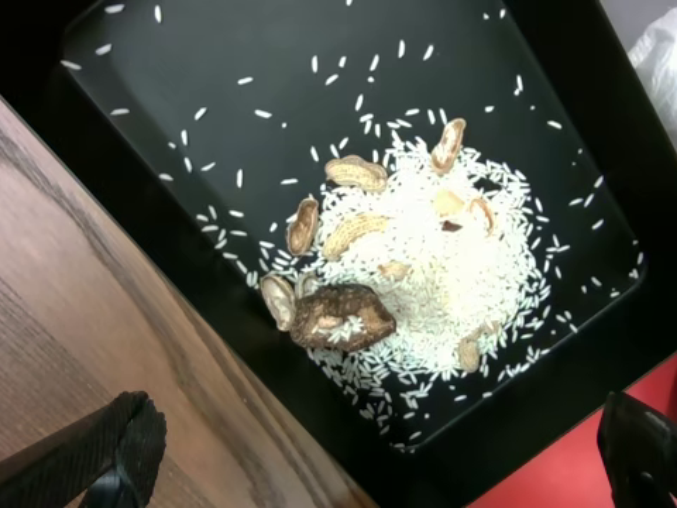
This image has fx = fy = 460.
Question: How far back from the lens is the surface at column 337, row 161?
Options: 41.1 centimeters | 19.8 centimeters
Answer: 19.8 centimeters

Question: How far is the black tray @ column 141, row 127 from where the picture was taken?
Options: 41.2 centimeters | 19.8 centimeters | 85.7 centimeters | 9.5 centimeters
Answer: 19.8 centimeters

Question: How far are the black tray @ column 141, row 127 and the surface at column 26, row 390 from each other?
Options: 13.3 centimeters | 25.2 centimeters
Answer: 13.3 centimeters

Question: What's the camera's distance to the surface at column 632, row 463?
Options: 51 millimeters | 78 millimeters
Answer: 78 millimeters

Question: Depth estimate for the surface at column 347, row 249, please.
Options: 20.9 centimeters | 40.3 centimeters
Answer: 20.9 centimeters

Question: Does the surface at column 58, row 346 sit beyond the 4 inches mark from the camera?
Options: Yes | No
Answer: Yes

